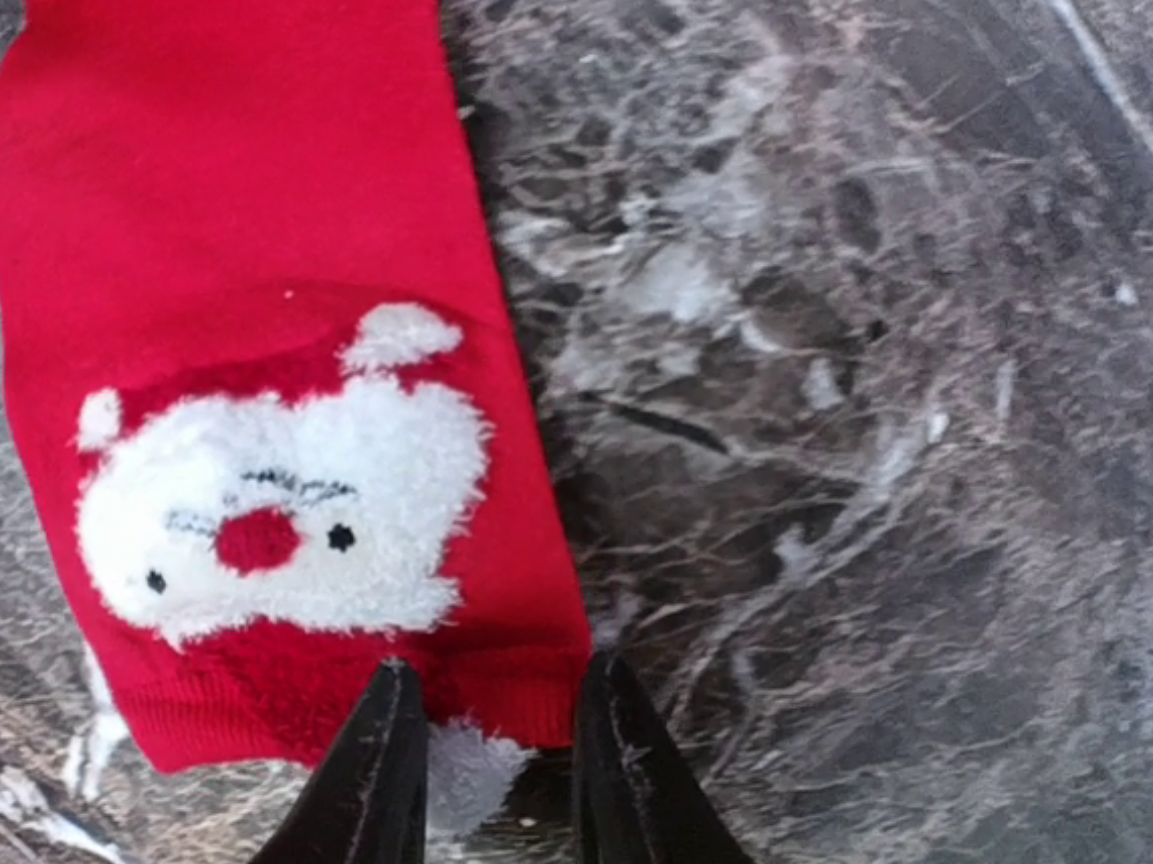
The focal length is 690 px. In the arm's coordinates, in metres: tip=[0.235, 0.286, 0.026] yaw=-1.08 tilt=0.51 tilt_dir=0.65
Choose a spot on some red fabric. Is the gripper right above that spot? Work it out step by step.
Red fabric: pixel (229, 166)
Spot straight below the gripper: (510, 666)
Error right in the picture ≈ -0.038 m
Error up in the picture ≈ 0.068 m
Picture right, in the arm's axes = (cos(yaw), sin(yaw)) = (cos(-1.08), sin(-1.08)) = (0.471, -0.882)
Picture up, in the arm's axes = (-sin(yaw), cos(yaw)) = (0.882, 0.471)
Move = error right × picture right + error up × picture up = -0.038 × (0.471, -0.882) + 0.068 × (0.882, 0.471) = (0.042, 0.066) m
New position = tip + move = (0.235, 0.286) + (0.042, 0.066) = (0.277, 0.352) m
Length of the move = √(0.042² + 0.066²) = 0.078 m
Lined up (within 0.02 m)? 0.078 ≥ 0.02, so no
